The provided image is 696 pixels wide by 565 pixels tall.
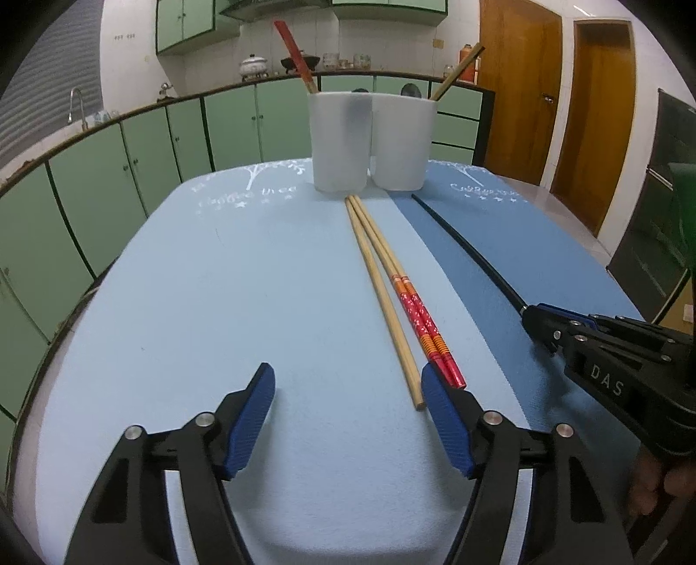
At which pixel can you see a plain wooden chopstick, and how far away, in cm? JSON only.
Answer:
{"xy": [383, 299], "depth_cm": 17.0}

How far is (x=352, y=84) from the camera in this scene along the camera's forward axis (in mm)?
1353

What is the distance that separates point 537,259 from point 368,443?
23.7cm

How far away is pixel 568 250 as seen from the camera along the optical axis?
23.9cm

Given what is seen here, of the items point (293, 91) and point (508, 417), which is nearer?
point (508, 417)

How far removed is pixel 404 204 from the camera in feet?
0.94

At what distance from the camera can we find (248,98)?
4.734 ft

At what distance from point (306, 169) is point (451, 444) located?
15.36 inches

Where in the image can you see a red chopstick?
(294, 52)

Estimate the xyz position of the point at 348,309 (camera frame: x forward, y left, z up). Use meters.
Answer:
(0.170, 0.000, -0.009)

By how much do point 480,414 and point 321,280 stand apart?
14.0 centimetres

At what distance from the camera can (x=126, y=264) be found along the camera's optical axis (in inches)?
8.26

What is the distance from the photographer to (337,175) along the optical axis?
0.29m

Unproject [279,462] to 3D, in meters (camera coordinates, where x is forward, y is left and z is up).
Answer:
(0.100, 0.031, -0.075)

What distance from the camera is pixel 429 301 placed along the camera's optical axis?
0.574ft

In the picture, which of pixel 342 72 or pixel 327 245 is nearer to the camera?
pixel 327 245

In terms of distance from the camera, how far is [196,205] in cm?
29.3

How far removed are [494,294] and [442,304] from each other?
0.161ft

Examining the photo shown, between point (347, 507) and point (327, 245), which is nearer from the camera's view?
point (347, 507)
